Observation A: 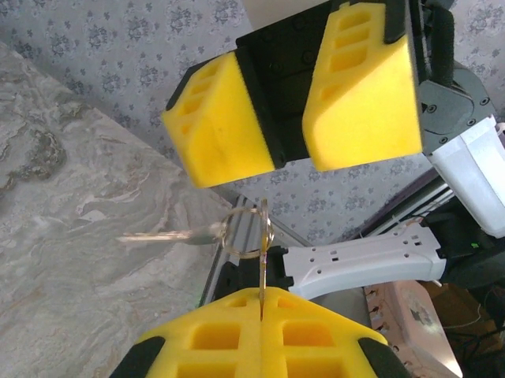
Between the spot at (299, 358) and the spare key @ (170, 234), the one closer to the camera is the spot at (299, 358).
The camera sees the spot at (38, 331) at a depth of 32.4 cm.
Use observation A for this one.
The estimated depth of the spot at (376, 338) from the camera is 6.3 cm.
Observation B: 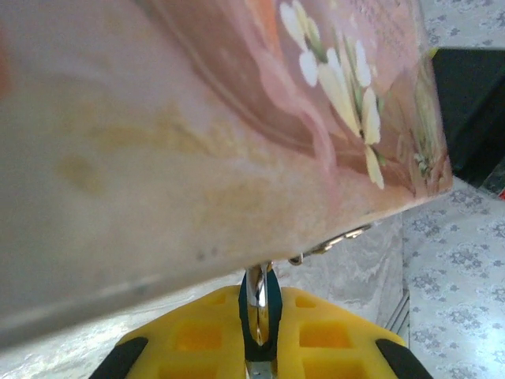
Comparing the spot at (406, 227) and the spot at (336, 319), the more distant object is the spot at (406, 227).
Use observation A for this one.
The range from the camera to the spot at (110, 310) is 38.3 cm.
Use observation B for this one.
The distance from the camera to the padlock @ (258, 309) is 6.8 cm.
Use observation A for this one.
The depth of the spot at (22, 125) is 46.6 cm.
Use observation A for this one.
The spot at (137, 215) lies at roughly 50.1 cm from the camera.
